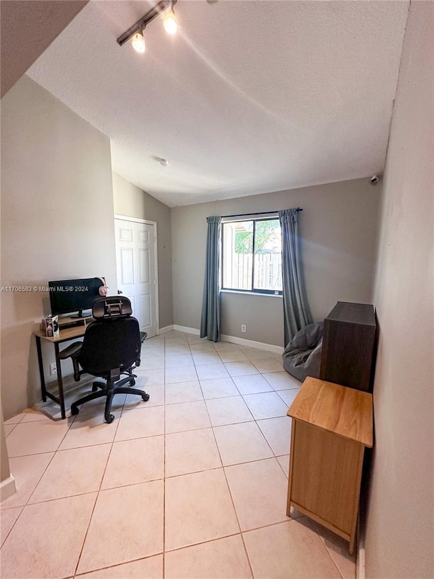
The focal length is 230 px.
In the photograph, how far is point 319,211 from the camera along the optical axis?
3078 mm

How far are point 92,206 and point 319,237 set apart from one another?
2.88 m

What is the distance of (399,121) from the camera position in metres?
1.23

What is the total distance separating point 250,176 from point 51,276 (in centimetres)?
258

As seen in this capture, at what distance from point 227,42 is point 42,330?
106 inches

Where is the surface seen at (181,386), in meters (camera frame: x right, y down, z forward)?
(-0.41, 1.12, 2.66)

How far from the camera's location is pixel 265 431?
1.96 m

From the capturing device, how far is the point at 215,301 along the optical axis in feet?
13.1

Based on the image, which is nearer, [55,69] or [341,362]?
[341,362]

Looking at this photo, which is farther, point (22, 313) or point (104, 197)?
point (104, 197)

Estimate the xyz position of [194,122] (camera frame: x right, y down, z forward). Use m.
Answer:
(-0.20, -1.50, 2.07)

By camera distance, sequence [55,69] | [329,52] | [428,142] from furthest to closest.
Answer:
[55,69]
[329,52]
[428,142]

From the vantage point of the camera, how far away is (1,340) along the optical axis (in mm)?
2016

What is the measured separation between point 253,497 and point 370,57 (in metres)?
2.64

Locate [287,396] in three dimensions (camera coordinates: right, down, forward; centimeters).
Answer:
(75, 114, 247)

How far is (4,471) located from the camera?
1.38 m

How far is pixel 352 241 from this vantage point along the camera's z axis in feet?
9.54

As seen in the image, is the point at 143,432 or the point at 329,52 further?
the point at 143,432

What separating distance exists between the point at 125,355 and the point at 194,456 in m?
1.02

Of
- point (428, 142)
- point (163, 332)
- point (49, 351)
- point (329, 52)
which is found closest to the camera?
point (428, 142)

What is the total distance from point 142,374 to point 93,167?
100 inches

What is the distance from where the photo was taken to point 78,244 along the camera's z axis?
258cm

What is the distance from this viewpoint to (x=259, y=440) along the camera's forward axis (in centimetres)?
186
